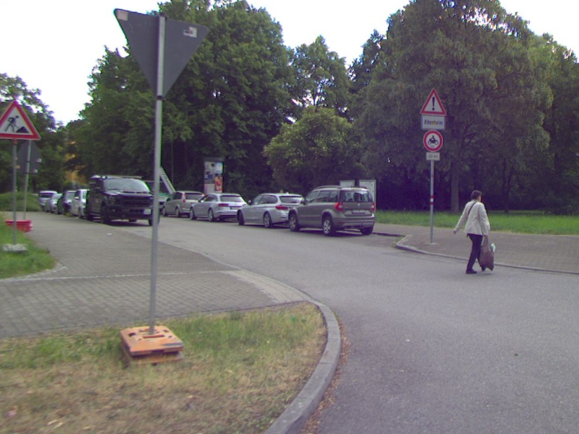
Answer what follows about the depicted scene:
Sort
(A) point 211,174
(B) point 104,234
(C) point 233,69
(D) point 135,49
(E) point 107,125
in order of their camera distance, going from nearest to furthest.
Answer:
(D) point 135,49 → (B) point 104,234 → (A) point 211,174 → (C) point 233,69 → (E) point 107,125

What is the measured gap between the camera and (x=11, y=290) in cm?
794

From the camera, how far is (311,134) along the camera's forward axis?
38.7 metres

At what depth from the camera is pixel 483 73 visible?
29361mm

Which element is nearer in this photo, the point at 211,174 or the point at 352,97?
the point at 211,174

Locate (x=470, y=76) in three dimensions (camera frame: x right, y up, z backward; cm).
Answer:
(966, 722, -2905)

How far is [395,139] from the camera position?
32692 millimetres

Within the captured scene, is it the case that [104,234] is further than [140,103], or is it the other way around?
[140,103]

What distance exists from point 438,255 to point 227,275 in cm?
620

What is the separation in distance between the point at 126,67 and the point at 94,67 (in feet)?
50.0

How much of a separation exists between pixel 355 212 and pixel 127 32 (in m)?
14.4

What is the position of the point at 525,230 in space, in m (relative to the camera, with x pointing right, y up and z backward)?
(7.97, -0.45, -18.27)

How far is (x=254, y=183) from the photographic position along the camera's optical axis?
51155mm

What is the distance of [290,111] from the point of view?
52.5 metres

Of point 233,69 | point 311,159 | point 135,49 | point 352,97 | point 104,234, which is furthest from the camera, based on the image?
point 352,97

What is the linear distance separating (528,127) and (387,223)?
14880mm

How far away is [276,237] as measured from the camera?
18480 millimetres

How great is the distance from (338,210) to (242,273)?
9.37m

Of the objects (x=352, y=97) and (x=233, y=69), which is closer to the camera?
(x=233, y=69)

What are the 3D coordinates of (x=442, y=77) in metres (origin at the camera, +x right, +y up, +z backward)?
(8.36, 7.38, -29.98)

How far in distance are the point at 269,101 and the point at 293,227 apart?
2974 cm

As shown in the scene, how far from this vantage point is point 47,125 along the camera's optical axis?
49660mm

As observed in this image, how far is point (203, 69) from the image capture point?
50.8 m
